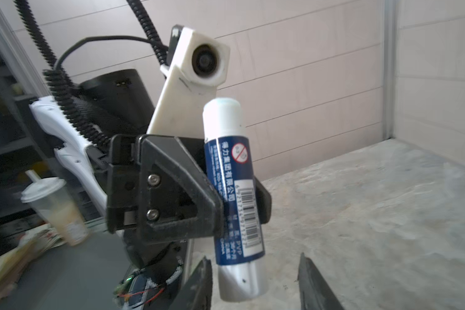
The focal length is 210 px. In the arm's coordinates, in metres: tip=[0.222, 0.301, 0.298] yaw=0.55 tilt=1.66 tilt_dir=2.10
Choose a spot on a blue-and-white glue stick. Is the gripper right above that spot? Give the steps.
Blue-and-white glue stick: pixel (229, 170)
Spot straight below the gripper: (252, 271)
Offset right in the image ≈ -0.003 m
Offset up in the image ≈ 0.024 m
Image right, in the arm's axes = (cos(yaw), sin(yaw)) = (cos(0.55), sin(0.55)) = (0.853, 0.523)
Image up, in the arm's axes = (-sin(yaw), cos(yaw)) = (-0.523, 0.853)
Move = offset right × image right + offset up × image up = -0.003 × (0.853, 0.523) + 0.024 × (-0.523, 0.853) = (-0.015, 0.019) m
Goal = tip + move = (0.222, 0.301) + (-0.015, 0.019) = (0.207, 0.320) m
Distance to move = √((-0.015)² + 0.019²) = 0.024 m
Lined up (within 0.02 m)? 0.024 ≥ 0.02, so no
